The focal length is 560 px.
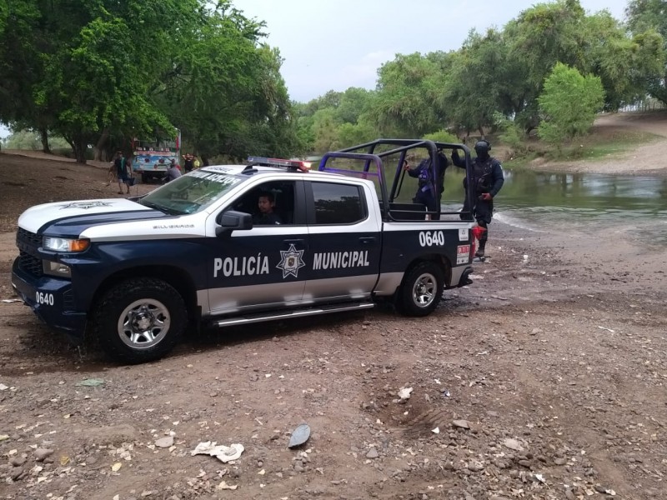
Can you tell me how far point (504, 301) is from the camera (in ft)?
27.0

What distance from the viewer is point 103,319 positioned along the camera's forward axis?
4691mm

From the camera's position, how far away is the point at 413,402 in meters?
4.50

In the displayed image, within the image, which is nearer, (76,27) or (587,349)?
(587,349)

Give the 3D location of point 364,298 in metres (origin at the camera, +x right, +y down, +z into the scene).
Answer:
(0.37, 0.58, 6.61)

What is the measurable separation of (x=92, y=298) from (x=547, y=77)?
188 ft

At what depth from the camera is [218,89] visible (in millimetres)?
29422

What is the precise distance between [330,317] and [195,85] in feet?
75.0

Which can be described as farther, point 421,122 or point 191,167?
point 421,122

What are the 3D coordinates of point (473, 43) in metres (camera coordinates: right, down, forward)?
(16.04, -23.71, 64.31)

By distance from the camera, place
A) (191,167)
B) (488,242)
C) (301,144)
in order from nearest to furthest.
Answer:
1. (488,242)
2. (191,167)
3. (301,144)

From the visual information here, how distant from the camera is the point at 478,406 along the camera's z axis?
14.7ft

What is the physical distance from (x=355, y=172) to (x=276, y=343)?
8.88 ft

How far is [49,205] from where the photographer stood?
5609 mm

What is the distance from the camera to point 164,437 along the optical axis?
370 centimetres

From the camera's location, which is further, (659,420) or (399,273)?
(399,273)

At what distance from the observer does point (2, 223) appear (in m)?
13.5

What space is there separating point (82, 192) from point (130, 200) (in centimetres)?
1614

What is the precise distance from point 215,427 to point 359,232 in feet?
9.97

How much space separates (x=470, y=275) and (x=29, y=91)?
1490 cm

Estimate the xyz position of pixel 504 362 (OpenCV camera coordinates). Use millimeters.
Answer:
(1652, 1090, 5398)

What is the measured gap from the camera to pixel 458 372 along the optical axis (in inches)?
200

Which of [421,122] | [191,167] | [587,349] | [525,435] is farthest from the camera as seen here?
[421,122]
